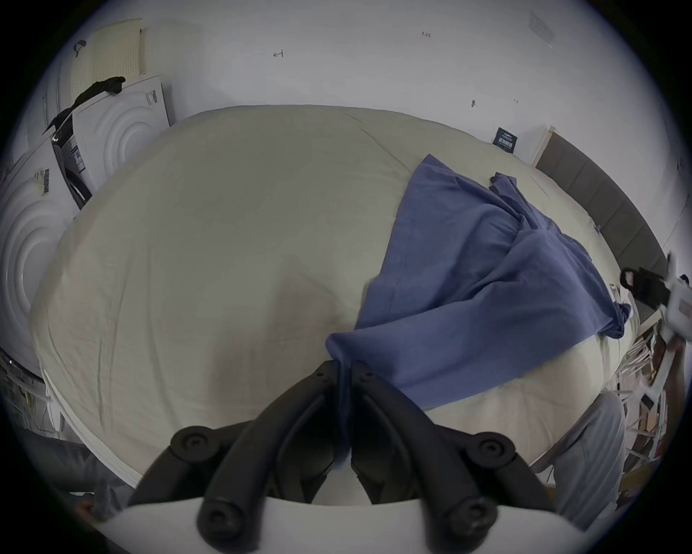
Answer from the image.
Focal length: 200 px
> At what distance from the camera does the spot at (355, 300) appear? Tell me briefly.
161 mm.
> At what distance from the camera does the spot at (189, 329) appear? Tell me briefly.
129 mm.
> At what distance from the camera does the spot at (332, 323) appear? Tell me briefly.
149 mm.
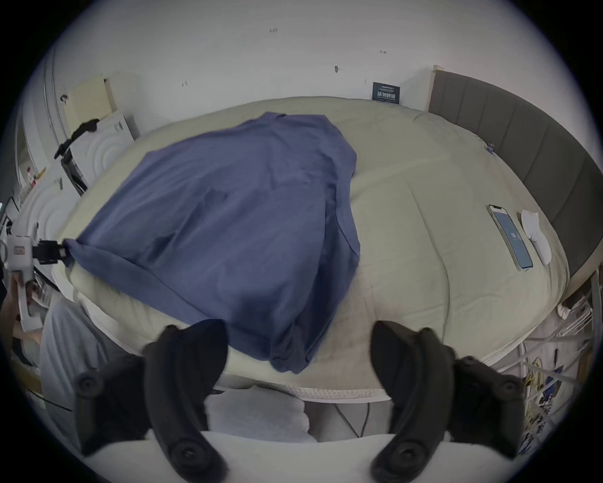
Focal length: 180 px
> At what distance from the camera does the spot at (352, 113) appear? Tell me briefly.
471 mm.
> At what distance from the camera does the spot at (218, 184) appear? Tell me briefly.
257 mm.
> At what distance from the camera does the spot at (319, 384) appear? Tell me briefly.
118 mm.
